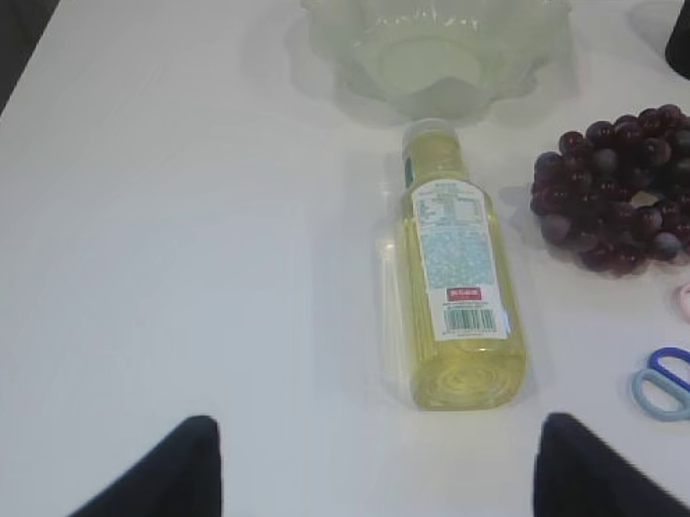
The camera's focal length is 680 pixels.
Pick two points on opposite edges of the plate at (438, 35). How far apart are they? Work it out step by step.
Physical span ≈ 21.1 cm
Opposite edges: (310, 46), (571, 46)
Span in the image = 571 − 310 = 261 px
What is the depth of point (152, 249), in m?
0.458
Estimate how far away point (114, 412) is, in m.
0.383
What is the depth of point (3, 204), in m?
0.482
